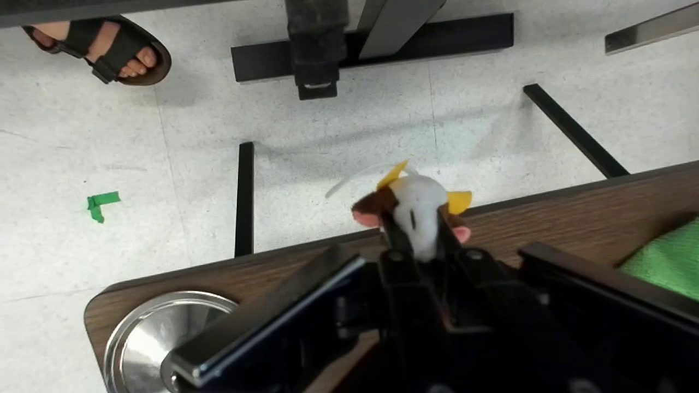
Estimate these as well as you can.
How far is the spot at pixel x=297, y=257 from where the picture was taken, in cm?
24.1 centimetres or so.
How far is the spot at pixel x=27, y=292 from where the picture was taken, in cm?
97.3 centimetres or so.
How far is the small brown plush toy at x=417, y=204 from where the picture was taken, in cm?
15.7 centimetres or so.
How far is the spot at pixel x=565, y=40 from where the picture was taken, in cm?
93.0 centimetres or so.
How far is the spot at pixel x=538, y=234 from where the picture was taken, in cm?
24.2 centimetres or so.
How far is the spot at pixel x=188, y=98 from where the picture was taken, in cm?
92.5 centimetres or so.
